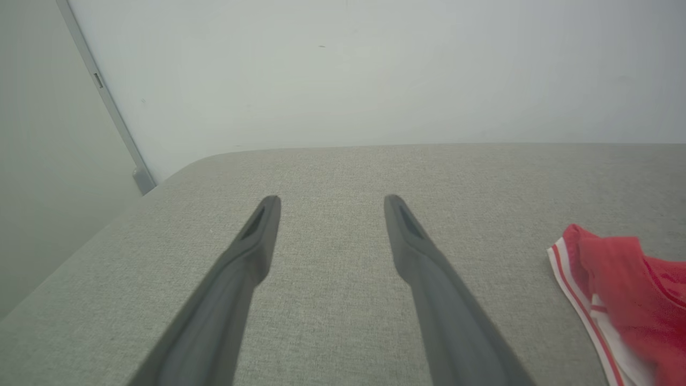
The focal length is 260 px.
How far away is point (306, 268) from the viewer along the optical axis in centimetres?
24.3

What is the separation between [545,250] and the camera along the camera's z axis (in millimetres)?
234

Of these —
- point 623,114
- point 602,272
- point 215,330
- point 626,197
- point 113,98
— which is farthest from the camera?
point 113,98

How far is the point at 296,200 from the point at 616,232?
0.338 meters

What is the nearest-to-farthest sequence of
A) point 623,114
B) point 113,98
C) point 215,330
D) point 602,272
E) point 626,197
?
point 215,330, point 602,272, point 626,197, point 623,114, point 113,98

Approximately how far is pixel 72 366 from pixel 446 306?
0.968 ft

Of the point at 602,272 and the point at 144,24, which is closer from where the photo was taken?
the point at 602,272

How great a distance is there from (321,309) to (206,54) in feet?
2.166

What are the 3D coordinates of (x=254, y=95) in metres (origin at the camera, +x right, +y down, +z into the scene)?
(-0.226, -0.225, 0.660)

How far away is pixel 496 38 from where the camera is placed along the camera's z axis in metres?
0.529

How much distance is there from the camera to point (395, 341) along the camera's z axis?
0.612ft

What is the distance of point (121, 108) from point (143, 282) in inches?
28.61

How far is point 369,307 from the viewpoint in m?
0.208

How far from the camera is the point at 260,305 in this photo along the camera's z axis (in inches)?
8.53

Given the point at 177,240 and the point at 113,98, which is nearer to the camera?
the point at 177,240

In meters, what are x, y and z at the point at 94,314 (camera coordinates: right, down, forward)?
(-0.229, 0.120, 0.228)

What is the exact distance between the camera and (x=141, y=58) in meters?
0.643

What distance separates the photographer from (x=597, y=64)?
52.9 cm

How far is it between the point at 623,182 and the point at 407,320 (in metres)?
0.333

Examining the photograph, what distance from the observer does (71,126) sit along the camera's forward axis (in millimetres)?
614

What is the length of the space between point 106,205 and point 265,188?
0.660 metres

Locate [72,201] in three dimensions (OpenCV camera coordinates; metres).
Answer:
(-0.683, 0.044, 0.627)

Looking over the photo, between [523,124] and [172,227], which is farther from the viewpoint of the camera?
[523,124]
